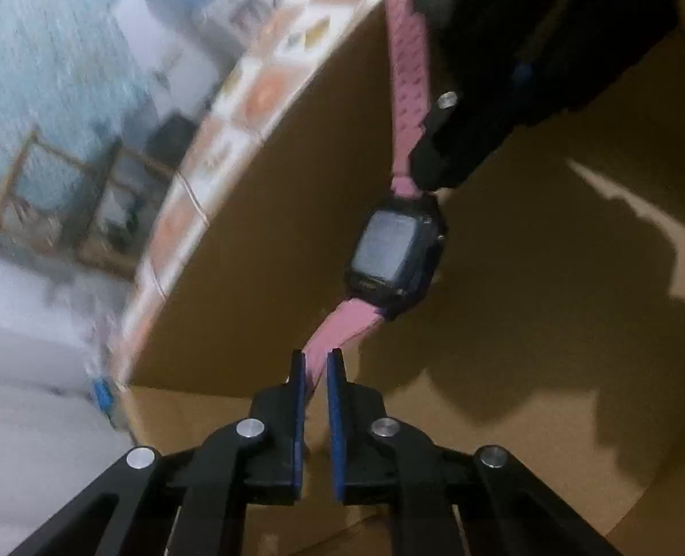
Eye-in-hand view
### What's the camera's distance to the point at 426,423?
a: 18 centimeters
b: 9 centimeters
c: 35 centimeters
d: 71 centimeters
a

### What's the camera's distance to the point at 557,467?
a: 4 centimeters
b: 2 centimeters
c: 13 centimeters
d: 8 centimeters
c

### What's the camera's distance to the point at 468,408?
a: 17 centimeters
b: 32 centimeters
c: 120 centimeters
d: 62 centimeters
a

### What's the camera's distance to the point at 76,48?
a: 95 centimeters
b: 37 centimeters
c: 59 centimeters
a

